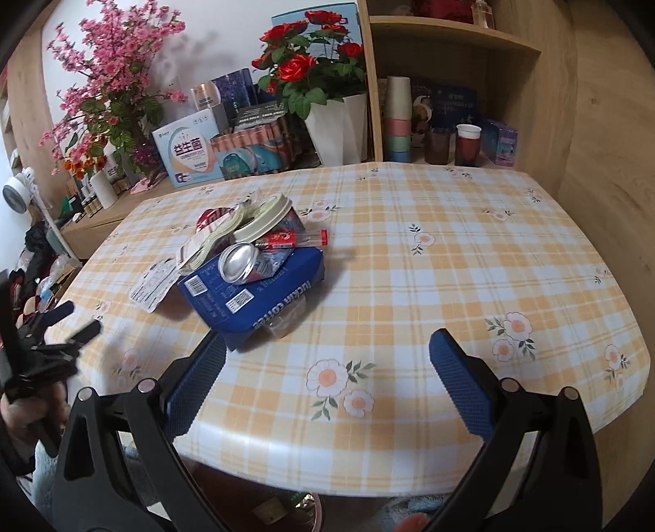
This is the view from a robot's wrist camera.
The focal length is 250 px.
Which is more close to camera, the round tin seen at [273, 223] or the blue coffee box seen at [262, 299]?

Going with the blue coffee box.

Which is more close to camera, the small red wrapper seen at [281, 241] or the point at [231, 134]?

Going with the small red wrapper seen at [281, 241].

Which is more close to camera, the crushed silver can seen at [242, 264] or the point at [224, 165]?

Going with the crushed silver can seen at [242, 264].

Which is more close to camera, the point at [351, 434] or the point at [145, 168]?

Going with the point at [351, 434].

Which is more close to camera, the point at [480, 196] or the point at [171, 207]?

Going with the point at [480, 196].

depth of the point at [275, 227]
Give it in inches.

I'd say 12 inches.

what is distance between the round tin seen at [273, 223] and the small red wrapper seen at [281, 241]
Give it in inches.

1 inch

